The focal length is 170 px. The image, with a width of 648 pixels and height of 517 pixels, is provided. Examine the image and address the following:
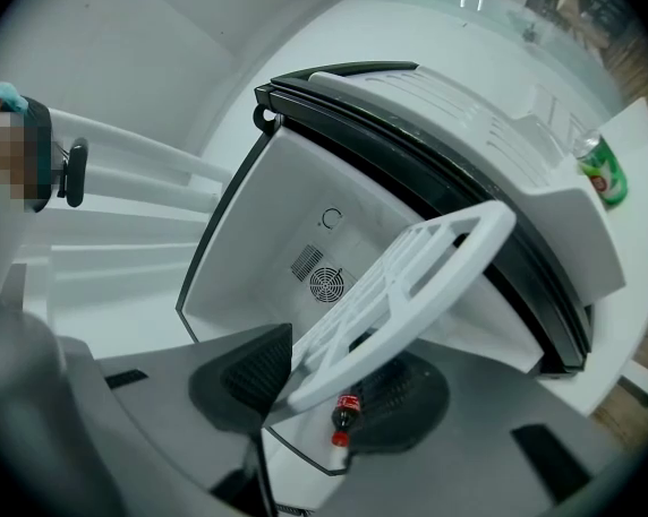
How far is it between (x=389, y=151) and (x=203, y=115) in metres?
2.207

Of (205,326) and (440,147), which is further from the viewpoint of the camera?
(205,326)

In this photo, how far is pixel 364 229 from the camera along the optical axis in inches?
13.74

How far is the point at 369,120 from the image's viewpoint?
4.17 inches

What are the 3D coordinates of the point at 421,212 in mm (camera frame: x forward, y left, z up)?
(140, -89, 41)

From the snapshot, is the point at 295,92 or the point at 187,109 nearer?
the point at 295,92

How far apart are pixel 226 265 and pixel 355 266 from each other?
25.6cm

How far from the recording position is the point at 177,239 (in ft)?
3.041

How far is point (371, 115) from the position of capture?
4.06 inches

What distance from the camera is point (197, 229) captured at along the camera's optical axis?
3.418ft

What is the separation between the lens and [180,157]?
624 mm

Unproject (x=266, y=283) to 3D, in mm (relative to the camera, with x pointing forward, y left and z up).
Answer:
(434, 149, -67)

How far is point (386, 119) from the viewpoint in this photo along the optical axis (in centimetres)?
10.0

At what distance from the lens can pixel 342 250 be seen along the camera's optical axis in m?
0.369

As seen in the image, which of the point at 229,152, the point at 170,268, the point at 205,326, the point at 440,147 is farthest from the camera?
the point at 229,152

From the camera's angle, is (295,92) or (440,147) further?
(295,92)

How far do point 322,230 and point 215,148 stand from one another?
1.293 m

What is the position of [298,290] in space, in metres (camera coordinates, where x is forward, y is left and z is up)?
(0.415, 0.062, -0.078)

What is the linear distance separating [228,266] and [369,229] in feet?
0.945

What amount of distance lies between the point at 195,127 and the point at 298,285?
2124 millimetres

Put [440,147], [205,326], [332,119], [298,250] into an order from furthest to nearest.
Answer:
[298,250]
[205,326]
[332,119]
[440,147]

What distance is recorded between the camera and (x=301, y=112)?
5.19 inches

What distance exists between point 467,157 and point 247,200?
10.04 inches
